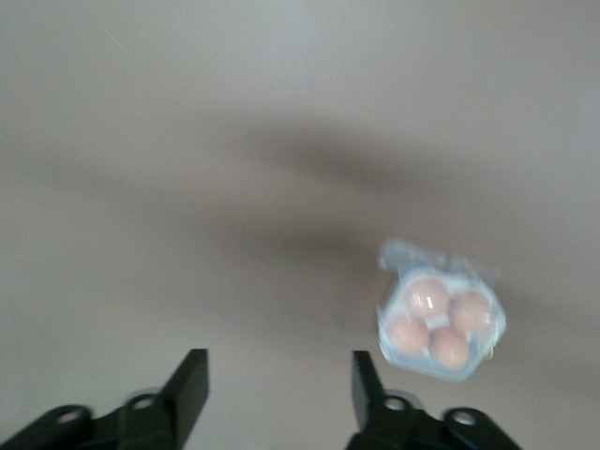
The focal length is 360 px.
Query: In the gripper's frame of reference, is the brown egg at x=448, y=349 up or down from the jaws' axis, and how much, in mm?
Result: 75 mm down.
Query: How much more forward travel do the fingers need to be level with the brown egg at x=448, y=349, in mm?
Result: 192 mm.
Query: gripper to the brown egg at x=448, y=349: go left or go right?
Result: Right.
